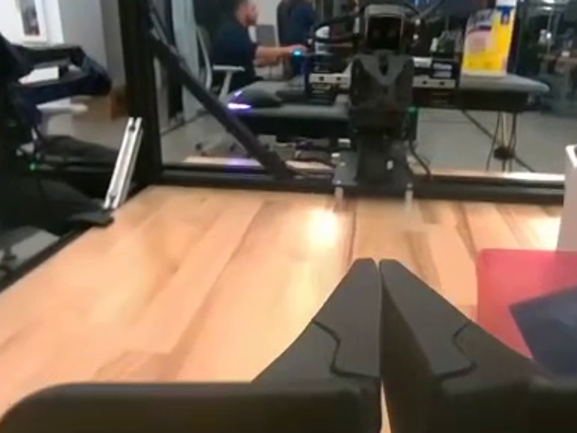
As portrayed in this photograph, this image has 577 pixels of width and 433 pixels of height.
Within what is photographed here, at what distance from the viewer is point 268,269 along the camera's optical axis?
533mm

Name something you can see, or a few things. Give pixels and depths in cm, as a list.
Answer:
- table (200, 271): 53.1 cm

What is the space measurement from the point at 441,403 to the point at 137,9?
0.768 meters

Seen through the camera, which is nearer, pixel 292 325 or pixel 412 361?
pixel 412 361

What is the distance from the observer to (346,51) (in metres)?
0.585

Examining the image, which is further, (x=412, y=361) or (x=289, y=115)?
(x=289, y=115)

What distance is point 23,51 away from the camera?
0.780 m

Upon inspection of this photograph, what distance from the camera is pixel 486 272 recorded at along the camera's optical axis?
416 millimetres

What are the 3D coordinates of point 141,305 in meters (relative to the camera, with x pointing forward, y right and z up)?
(0.469, -0.134, -0.083)

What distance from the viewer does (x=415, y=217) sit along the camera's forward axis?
68.0cm

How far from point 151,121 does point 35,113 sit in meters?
0.234

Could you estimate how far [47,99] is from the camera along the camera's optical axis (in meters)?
0.893

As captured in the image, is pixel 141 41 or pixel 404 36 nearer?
pixel 404 36

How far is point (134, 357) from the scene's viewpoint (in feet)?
1.309

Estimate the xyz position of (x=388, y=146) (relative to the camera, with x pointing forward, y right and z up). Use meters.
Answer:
(0.739, 0.155, 0.108)

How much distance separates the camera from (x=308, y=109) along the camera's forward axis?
1.149 metres

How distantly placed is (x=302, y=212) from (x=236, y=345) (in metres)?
0.312

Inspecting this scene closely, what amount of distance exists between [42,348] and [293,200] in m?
0.410
